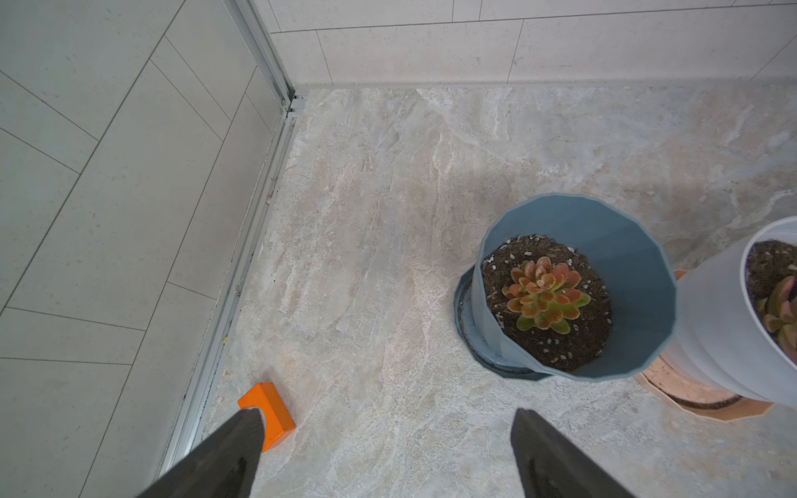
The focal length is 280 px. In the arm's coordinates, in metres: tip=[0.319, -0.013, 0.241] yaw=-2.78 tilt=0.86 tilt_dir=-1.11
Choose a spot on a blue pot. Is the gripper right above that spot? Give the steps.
Blue pot: at (573, 284)
Where the gripper would land: (412, 393)
Error right in the image ≈ 0.144 m
Error up in the image ≈ 0.082 m
Image right, in the arm's axes = (cos(yaw), sin(yaw)) = (cos(-2.78), sin(-2.78)) = (-0.935, -0.354)
Image up, in the arm's axes = (-sin(yaw), cos(yaw)) = (0.354, -0.935)
Move = error right × image right + error up × image up = 0.144 × (-0.935, -0.354) + 0.082 × (0.354, -0.935) = (-0.106, -0.128) m
Target = tip + move = (0.319, -0.013) + (-0.106, -0.128) = (0.213, -0.141) m
Distance to move = √((-0.106)² + (-0.128)²) = 0.166 m
Lined up (within 0.02 m)? 0.166 ≥ 0.02, so no
